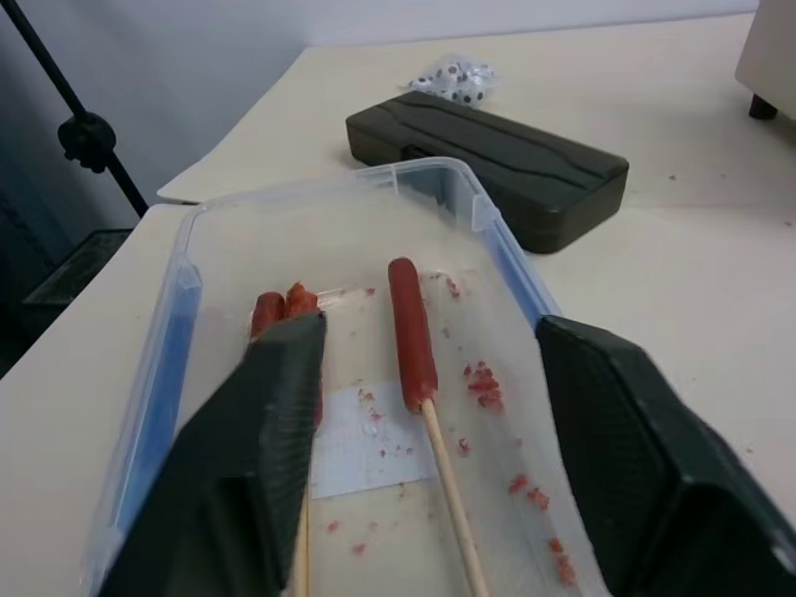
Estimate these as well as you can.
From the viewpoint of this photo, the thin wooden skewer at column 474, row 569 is 6.1in away.
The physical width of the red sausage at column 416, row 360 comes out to 0.6in.
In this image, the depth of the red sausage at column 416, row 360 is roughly 8.3in.
